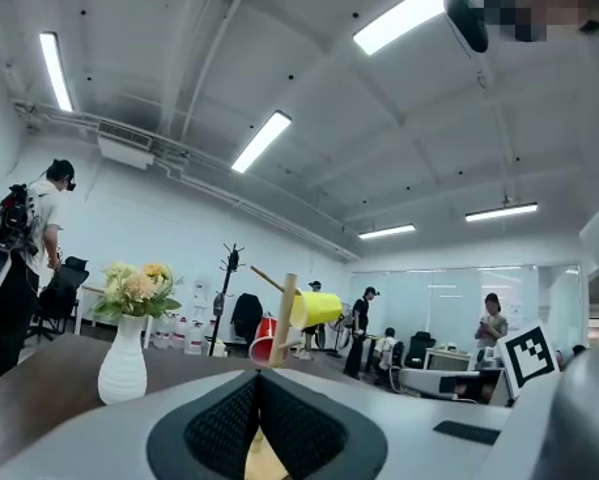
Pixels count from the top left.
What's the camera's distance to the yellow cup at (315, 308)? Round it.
About 0.3 metres.
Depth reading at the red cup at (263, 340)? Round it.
About 0.3 metres.
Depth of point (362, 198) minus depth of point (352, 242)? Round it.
About -1.3 metres.
